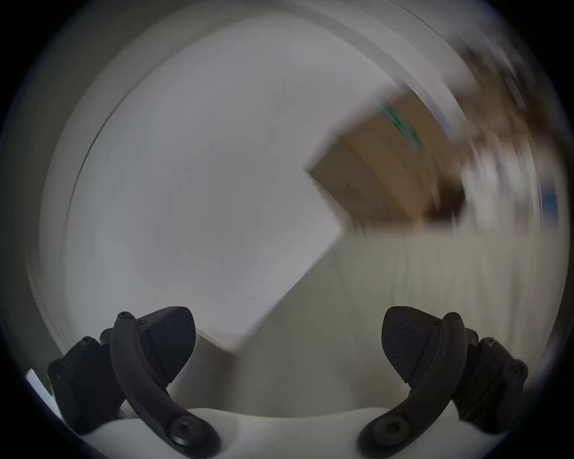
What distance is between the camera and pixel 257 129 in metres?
1.04

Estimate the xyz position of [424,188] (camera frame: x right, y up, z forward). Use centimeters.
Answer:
(54.3, 16.2, 51.3)

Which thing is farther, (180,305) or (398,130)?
(180,305)

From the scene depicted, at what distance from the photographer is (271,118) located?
103.4cm

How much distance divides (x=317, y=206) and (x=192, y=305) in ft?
4.00

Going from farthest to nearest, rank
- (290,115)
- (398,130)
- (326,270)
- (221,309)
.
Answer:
(221,309) → (290,115) → (326,270) → (398,130)

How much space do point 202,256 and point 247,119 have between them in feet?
3.40

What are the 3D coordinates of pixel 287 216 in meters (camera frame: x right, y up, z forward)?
(0.006, 0.087, 1.116)

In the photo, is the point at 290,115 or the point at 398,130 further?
the point at 290,115

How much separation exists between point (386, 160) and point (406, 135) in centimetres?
16.4

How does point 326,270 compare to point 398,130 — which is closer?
point 398,130

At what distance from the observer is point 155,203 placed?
104.5 centimetres

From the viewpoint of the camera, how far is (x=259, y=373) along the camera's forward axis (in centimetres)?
66.0

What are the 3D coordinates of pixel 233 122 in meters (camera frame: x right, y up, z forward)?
(-0.386, 0.765, 1.024)

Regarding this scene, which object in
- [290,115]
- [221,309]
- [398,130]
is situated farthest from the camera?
[221,309]

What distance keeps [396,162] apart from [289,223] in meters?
0.75

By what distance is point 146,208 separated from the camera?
1042 millimetres

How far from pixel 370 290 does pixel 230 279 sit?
3.062 ft

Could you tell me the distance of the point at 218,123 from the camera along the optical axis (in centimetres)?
101.8

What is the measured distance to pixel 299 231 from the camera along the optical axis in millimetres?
1128

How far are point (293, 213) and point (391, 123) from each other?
78.5 centimetres

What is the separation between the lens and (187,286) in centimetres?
111.9

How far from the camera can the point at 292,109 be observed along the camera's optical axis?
1031 millimetres
